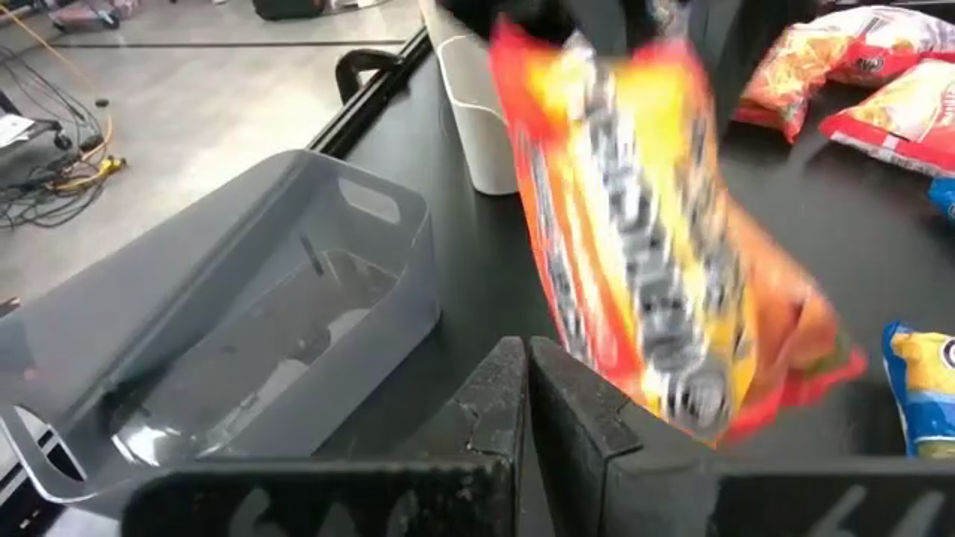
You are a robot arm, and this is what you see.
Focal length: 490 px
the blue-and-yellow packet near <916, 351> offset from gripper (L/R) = Right 187 millimeters
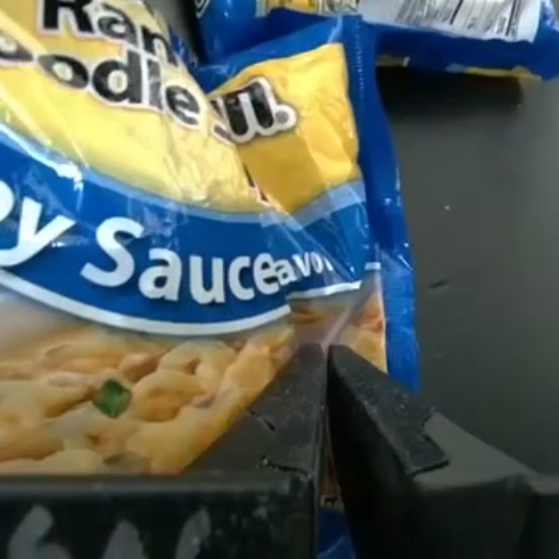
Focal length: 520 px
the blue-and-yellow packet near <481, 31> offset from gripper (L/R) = Right 47 millimeters
